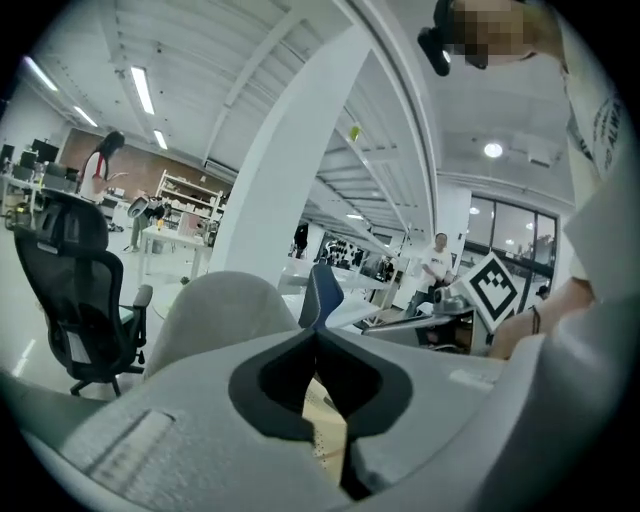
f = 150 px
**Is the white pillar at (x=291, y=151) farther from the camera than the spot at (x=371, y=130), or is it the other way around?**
spot at (x=371, y=130)

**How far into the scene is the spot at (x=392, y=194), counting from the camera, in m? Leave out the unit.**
3.11

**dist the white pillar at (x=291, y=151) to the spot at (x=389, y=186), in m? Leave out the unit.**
3.07

